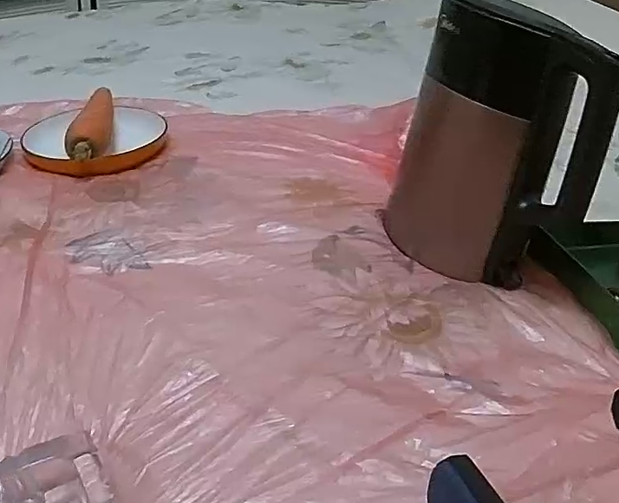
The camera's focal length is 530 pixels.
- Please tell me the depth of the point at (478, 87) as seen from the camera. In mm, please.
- 393 mm
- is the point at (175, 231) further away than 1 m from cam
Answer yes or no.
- No
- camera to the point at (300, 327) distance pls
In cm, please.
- 35.6 cm
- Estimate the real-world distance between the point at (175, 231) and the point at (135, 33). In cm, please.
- 86.5 cm
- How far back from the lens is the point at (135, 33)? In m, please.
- 1.105 m
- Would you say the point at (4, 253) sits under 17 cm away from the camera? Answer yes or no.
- No
